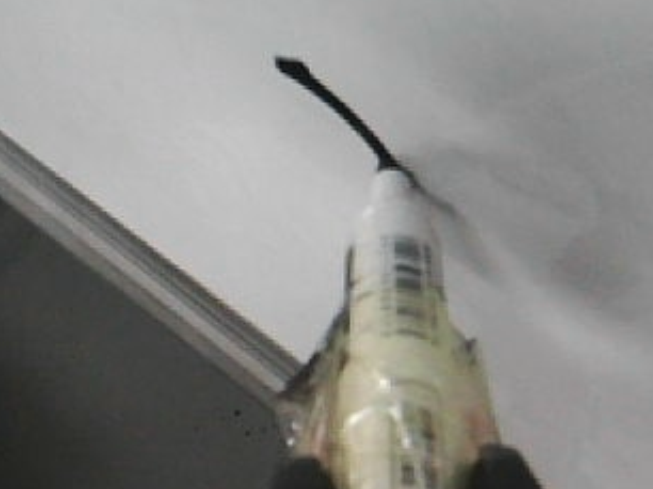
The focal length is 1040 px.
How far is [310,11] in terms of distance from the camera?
0.170m

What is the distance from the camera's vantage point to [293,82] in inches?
7.22

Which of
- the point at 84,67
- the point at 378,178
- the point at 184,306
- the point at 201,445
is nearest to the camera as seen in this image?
the point at 378,178

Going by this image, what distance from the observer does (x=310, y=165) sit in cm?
19.4

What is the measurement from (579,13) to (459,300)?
6.6 centimetres

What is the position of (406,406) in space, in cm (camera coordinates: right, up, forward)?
(0.9, -1.7, 11.1)

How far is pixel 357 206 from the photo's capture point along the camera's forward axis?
0.627ft

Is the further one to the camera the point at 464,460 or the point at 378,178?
the point at 378,178

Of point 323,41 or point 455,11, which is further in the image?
point 323,41

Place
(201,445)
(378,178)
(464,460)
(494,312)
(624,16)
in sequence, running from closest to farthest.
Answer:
1. (464,460)
2. (624,16)
3. (378,178)
4. (494,312)
5. (201,445)

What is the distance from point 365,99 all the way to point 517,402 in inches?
2.53

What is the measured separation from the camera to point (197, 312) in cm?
25.2

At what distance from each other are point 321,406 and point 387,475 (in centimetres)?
2.0

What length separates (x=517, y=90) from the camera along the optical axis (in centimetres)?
15.0

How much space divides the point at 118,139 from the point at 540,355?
107 mm

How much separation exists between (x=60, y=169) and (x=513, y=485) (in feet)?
0.598

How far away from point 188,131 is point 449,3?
7.9 centimetres

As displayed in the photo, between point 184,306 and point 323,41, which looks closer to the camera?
point 323,41

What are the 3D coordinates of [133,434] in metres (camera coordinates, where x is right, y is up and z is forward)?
(-0.213, -0.211, 1.182)

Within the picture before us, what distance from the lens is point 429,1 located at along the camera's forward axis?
152mm

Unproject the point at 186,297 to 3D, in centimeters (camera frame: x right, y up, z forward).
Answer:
(-3.3, -1.3, 25.3)

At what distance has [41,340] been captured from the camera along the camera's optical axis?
48.72 inches

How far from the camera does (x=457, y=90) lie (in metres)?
0.158
